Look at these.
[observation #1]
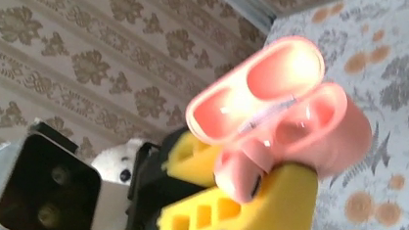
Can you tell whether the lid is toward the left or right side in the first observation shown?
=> Right.
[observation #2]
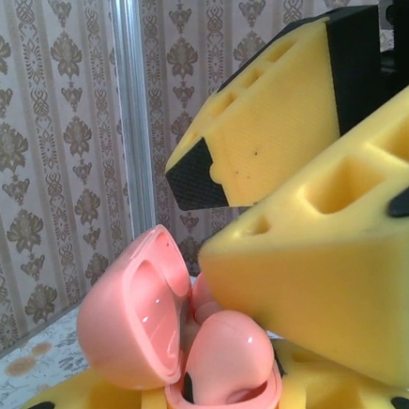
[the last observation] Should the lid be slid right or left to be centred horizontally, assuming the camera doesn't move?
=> Right.
